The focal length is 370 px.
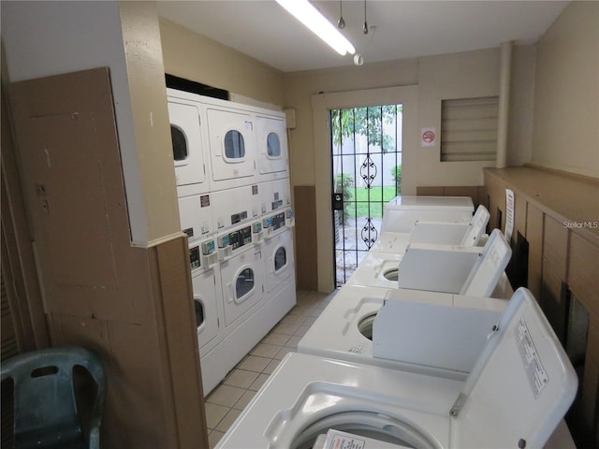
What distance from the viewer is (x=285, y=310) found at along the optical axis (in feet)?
13.4

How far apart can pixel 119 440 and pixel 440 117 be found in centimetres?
387

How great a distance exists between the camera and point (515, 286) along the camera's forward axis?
1.93 meters

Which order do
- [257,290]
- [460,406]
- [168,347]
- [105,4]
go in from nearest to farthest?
[460,406], [105,4], [168,347], [257,290]

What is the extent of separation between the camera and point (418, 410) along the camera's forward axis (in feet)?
3.67

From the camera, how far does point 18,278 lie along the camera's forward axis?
185 cm

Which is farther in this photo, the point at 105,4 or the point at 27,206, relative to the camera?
the point at 27,206

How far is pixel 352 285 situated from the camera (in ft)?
6.63

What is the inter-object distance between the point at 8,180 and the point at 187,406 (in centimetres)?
147

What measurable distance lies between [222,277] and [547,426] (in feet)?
7.93

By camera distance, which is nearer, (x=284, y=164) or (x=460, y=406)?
(x=460, y=406)

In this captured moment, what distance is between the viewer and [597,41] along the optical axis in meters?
2.00

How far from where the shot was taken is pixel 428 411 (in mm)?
1109

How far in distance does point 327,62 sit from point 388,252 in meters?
2.35

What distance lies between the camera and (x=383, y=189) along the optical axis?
172 inches

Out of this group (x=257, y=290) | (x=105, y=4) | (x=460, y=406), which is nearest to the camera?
(x=460, y=406)

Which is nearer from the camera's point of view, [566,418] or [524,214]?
[566,418]

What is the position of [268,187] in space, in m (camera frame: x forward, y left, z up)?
(3.62, 0.31, 0.37)

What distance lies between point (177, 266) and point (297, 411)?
40.8 inches

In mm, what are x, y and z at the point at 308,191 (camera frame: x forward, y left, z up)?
(4586, -111, 415)

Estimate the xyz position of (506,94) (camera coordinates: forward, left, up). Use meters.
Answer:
(3.48, -1.97, 1.24)

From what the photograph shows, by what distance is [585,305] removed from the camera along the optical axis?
1005mm

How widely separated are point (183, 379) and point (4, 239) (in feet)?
3.69
